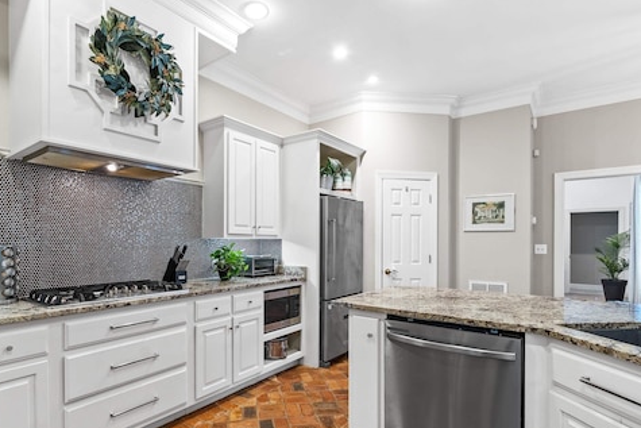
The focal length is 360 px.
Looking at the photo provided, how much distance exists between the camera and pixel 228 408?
260 cm

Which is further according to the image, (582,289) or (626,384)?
(582,289)

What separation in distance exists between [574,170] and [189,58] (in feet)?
15.0

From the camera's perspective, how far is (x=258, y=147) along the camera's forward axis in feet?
11.9

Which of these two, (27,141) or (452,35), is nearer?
(27,141)

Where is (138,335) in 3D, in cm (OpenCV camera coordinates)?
(-115, 77, 211)

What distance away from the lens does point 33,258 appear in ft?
7.03

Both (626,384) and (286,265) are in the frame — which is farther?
(286,265)

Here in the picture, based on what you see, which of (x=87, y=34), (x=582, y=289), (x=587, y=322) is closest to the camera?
(x=587, y=322)

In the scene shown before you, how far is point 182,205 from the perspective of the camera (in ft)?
10.5

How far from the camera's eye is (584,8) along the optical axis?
3.10m

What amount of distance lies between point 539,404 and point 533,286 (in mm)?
3532

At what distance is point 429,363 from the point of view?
1820mm

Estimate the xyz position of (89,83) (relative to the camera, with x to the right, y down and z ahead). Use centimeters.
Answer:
(-136, -76, 203)

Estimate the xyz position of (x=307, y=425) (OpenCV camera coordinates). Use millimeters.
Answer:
(-101, 1475, 2403)

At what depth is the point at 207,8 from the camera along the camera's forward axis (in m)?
2.68

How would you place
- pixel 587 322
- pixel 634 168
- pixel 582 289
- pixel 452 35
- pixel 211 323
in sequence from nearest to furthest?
pixel 587 322 → pixel 211 323 → pixel 452 35 → pixel 634 168 → pixel 582 289

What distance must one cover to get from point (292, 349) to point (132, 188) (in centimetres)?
218

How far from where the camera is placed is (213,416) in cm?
246

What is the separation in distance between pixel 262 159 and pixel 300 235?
864 millimetres

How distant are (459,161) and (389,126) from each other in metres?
1.03

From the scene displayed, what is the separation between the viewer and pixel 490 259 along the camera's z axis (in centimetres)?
461

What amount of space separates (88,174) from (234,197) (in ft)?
3.98
